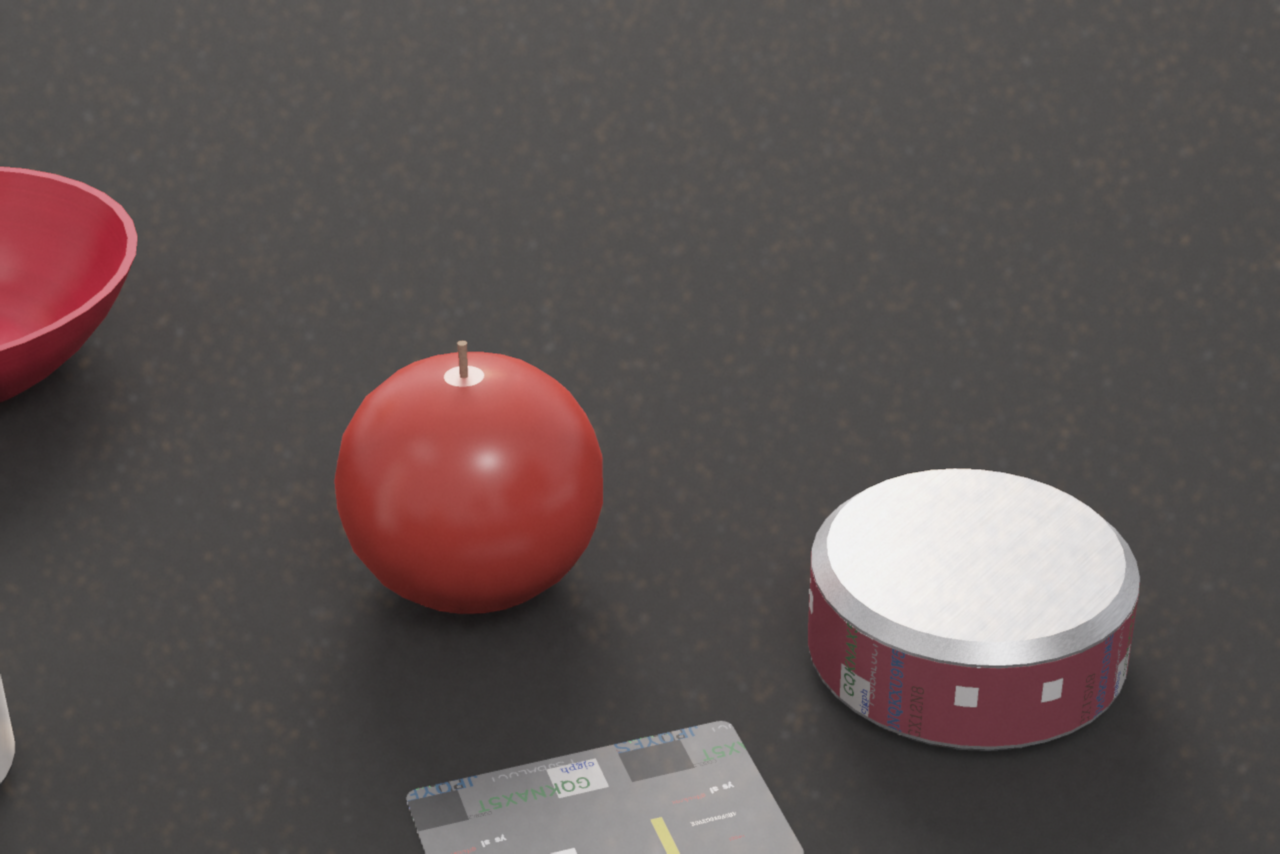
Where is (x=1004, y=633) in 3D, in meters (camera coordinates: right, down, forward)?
(0.090, 0.051, 0.531)

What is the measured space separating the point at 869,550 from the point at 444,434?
0.376 feet

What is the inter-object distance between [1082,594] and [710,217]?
11.66 inches

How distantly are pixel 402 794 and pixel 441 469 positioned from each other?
0.083m

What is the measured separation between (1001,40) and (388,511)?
0.484 m

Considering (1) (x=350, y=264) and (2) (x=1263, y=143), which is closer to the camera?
(1) (x=350, y=264)

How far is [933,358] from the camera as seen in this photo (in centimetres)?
71.2

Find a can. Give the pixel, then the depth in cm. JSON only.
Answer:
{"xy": [971, 609], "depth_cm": 53.9}

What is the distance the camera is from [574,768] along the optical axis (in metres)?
0.541

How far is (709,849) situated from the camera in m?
0.516

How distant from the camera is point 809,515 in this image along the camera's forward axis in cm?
63.6

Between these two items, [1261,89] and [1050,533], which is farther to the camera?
[1261,89]

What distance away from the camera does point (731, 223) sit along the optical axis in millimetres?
796

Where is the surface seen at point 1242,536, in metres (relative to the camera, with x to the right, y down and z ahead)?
(0.175, 0.032, 0.625)

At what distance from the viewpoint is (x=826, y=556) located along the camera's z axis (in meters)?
0.559

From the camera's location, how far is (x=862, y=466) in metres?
0.658

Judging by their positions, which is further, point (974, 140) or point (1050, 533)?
point (974, 140)

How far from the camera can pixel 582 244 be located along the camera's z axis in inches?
30.82
